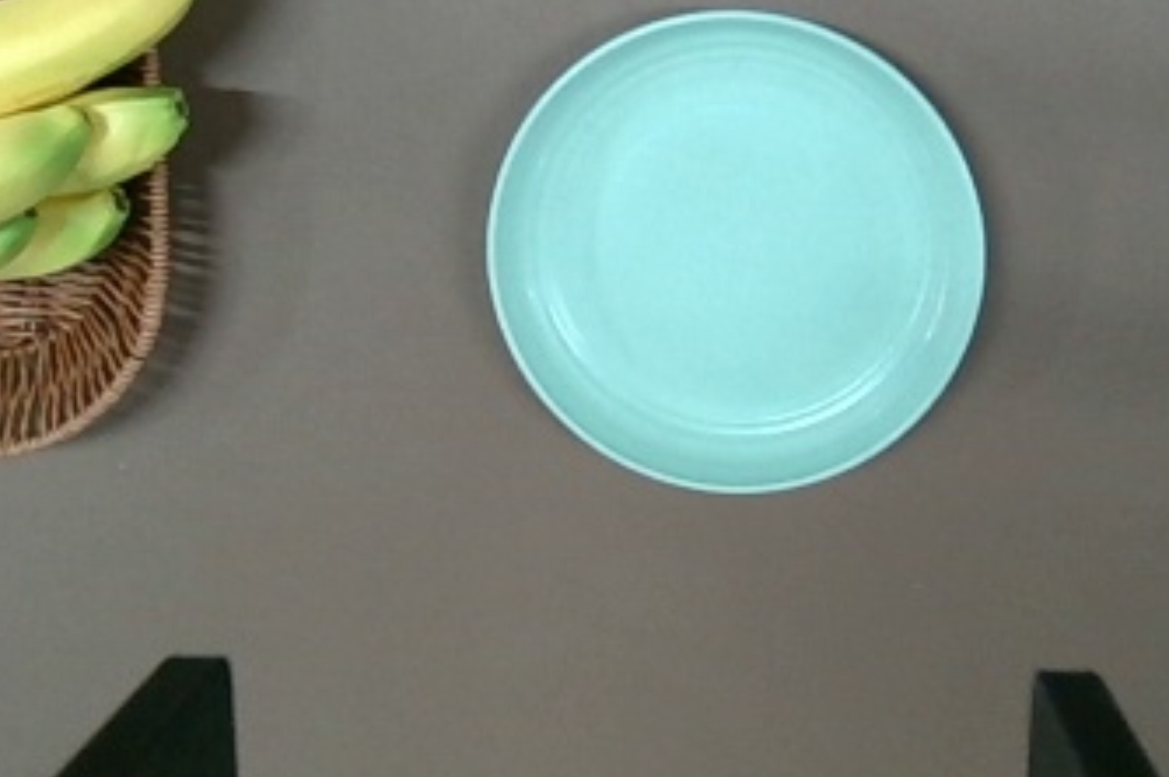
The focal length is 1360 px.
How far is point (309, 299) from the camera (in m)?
0.586
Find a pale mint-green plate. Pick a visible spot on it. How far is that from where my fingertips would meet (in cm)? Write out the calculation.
Where the fingertips would meet: at (633, 745), depth: about 16.4 cm
Pale mint-green plate: at (733, 215), depth: about 55.9 cm
Forward = object depth - fingertip depth = 55.9 - 16.4 = 39.5 cm
Right of the fingertips: about 1.7 cm
Down from the fingertips: about -6.9 cm
Straight-line distance = sqrt(forward^2 + right^2 + down^2) = sqrt(39.5^2 + 1.7^2 + (-6.9)^2) = 40.1 cm
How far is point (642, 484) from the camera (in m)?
0.595
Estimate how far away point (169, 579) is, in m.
0.626
